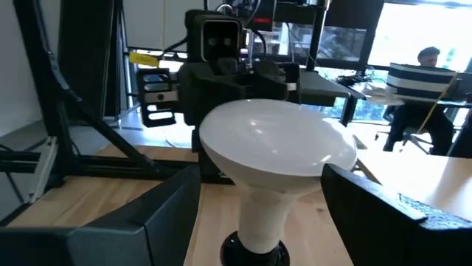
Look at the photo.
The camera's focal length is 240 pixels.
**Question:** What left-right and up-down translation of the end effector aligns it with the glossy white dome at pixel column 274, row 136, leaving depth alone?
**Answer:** Right: 0.9 centimetres, then up: 0.5 centimetres

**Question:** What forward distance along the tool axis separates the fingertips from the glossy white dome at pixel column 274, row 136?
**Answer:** 3.4 centimetres

